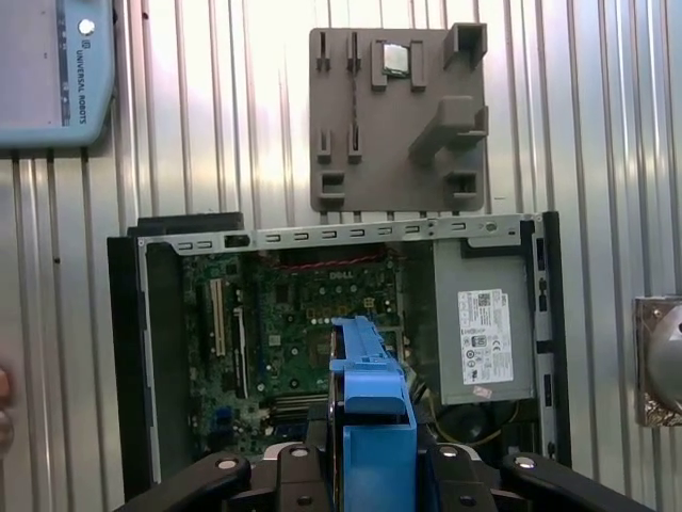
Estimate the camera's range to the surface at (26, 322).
49.4 centimeters
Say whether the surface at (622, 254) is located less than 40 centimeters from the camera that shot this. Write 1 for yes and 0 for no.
0
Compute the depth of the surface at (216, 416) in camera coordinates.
48.0 centimeters
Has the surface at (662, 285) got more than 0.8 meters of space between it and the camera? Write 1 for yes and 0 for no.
0
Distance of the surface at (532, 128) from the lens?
51.6 centimeters
